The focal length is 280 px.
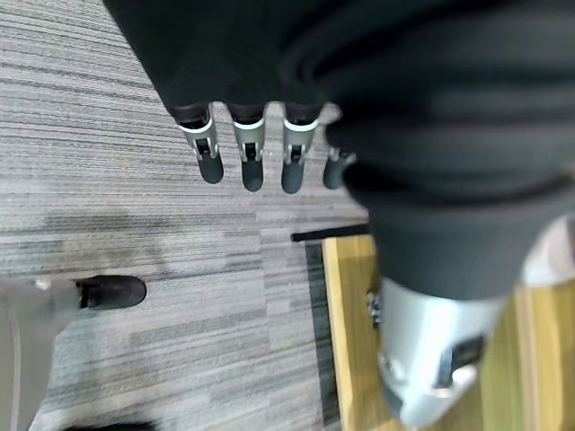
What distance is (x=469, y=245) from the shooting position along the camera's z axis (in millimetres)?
62

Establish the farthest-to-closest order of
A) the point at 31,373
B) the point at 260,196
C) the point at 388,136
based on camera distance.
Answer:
the point at 260,196 → the point at 31,373 → the point at 388,136

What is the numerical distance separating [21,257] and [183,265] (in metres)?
0.252

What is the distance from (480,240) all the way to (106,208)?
59.4cm

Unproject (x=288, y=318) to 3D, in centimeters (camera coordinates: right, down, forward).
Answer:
(-1.2, 20.9, 67.3)

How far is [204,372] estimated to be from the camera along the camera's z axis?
0.575m

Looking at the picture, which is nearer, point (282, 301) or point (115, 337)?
point (115, 337)

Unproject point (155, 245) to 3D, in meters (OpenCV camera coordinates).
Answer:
(-0.269, 0.027, 0.546)

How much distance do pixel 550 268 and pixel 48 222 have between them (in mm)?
740

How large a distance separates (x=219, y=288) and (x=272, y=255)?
14.1cm

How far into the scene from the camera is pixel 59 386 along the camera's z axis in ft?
1.527

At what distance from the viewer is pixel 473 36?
3.8 cm

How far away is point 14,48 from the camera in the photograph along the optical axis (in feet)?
1.503

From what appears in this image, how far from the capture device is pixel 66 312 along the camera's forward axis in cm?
35.2

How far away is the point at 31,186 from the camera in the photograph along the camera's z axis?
466 millimetres

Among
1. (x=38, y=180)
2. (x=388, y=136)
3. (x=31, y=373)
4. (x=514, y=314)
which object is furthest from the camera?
(x=38, y=180)

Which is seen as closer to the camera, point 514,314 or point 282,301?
point 514,314

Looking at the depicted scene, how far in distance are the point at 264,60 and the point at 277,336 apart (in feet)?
2.158

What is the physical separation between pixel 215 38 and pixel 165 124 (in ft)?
1.914

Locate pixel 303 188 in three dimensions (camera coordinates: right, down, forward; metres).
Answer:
(0.024, -0.112, 0.711)

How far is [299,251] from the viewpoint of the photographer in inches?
27.41

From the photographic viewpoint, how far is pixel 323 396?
2.321 ft

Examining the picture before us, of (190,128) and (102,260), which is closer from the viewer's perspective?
(190,128)
